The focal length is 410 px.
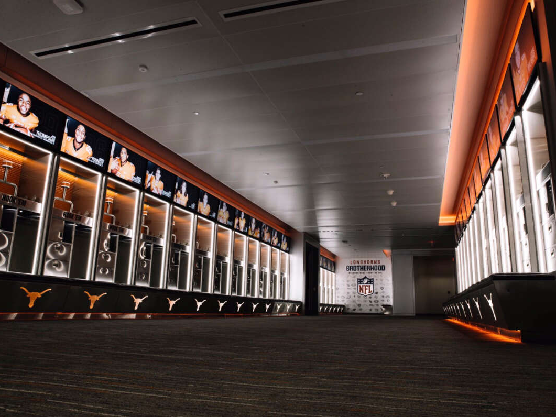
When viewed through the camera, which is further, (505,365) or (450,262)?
(450,262)

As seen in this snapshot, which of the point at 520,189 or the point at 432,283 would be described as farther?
the point at 432,283

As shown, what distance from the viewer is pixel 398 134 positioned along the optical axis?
6.81 meters

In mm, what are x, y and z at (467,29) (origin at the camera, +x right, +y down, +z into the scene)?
(2110, -1991, 4592)

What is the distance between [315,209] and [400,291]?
9263 millimetres

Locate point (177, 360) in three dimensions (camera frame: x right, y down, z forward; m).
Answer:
(-0.40, 0.60, 1.64)

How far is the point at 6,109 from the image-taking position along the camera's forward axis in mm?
4979

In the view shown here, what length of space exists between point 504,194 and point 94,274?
580 cm

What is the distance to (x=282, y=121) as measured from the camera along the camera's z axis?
642 cm

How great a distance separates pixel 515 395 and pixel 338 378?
48cm

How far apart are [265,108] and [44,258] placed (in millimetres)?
3620

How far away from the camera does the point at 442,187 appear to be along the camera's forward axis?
31.9 ft

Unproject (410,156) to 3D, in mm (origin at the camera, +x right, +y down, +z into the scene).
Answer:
(2488, -973, 7782)

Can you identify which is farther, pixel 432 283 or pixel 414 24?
pixel 432 283

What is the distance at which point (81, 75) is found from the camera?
5269mm

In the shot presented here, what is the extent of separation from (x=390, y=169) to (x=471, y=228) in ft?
7.87

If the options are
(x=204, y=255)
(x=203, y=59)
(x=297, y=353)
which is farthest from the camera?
(x=204, y=255)

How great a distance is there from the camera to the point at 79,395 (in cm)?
97

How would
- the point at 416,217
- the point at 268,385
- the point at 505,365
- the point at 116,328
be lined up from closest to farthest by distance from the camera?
the point at 268,385 < the point at 505,365 < the point at 116,328 < the point at 416,217

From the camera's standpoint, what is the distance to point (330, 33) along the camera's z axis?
4.28m

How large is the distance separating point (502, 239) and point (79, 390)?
592 cm

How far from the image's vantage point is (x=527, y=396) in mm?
1060

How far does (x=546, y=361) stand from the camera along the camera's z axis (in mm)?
1821
